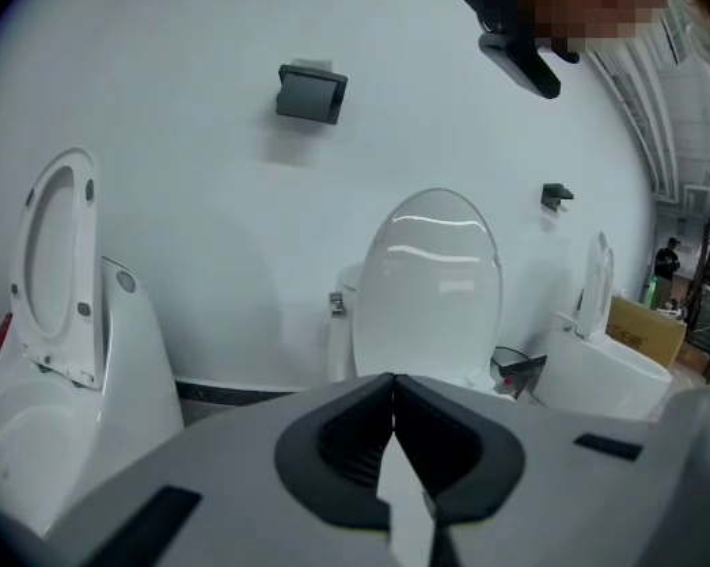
### Which is further off, the raised lid seen at (432, 276) or the surface at (531, 303)?
Probably the surface at (531, 303).

### At what distance from the camera does the surface at (335, 347) appear? A rough figure will do.
That's 393 mm.

### Depth reading at the surface at (376, 334)? A rough figure will do.
Around 369 mm.

### Say the depth of the surface at (530, 354). A rough figure will do.
Roughly 1014 mm from the viewpoint.

